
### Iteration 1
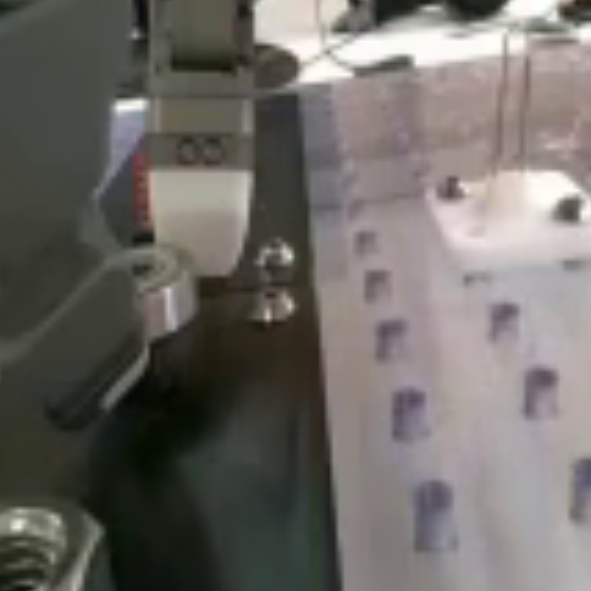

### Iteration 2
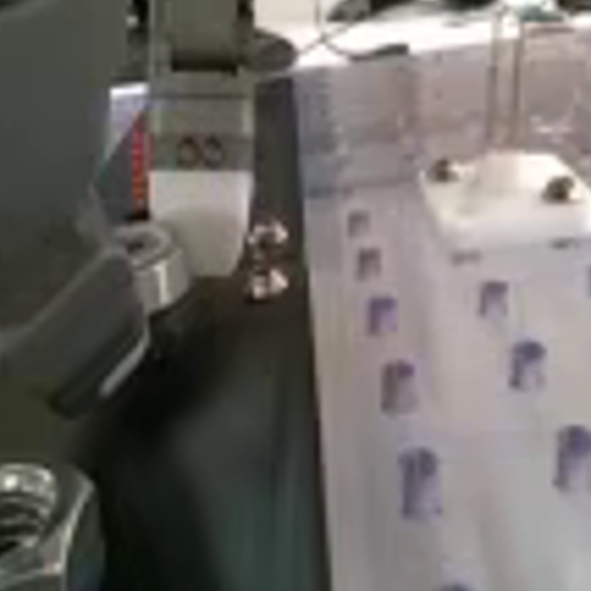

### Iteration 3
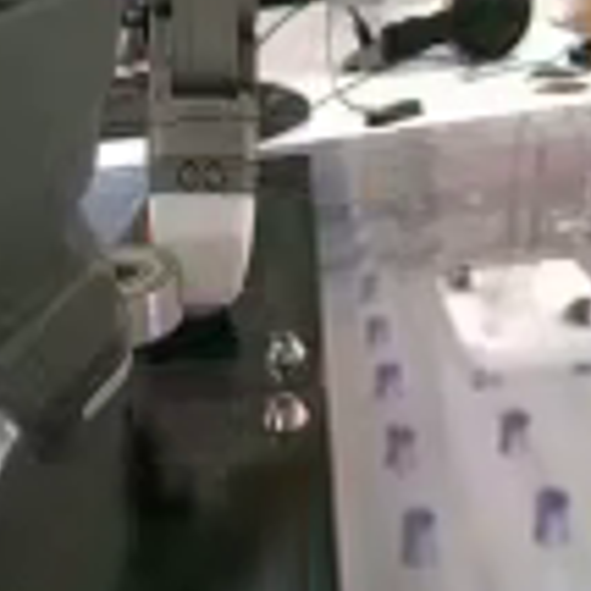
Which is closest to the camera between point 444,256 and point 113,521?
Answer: point 113,521
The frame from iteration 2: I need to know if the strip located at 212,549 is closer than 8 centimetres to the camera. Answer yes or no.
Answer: no
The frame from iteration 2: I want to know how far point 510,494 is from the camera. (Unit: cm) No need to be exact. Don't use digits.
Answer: eleven centimetres
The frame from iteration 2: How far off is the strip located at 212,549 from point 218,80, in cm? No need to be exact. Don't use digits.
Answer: seven centimetres
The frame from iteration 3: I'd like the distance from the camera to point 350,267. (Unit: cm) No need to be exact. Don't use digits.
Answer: twenty-five centimetres
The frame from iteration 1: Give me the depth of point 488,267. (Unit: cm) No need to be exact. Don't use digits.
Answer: eighteen centimetres
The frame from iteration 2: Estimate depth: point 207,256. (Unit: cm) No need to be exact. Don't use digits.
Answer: fourteen centimetres
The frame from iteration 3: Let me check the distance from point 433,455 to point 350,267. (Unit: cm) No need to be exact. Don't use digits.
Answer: ten centimetres
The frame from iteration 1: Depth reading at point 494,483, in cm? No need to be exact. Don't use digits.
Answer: twelve centimetres
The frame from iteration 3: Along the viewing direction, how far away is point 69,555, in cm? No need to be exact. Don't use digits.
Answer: thirteen centimetres
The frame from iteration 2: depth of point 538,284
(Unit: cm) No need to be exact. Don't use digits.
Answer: seventeen centimetres
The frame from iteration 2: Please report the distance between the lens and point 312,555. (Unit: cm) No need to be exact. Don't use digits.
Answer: ten centimetres
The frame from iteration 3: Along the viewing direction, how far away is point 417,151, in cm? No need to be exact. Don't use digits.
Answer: thirty-six centimetres
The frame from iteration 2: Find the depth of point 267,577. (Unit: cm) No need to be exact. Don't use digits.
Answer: nine centimetres
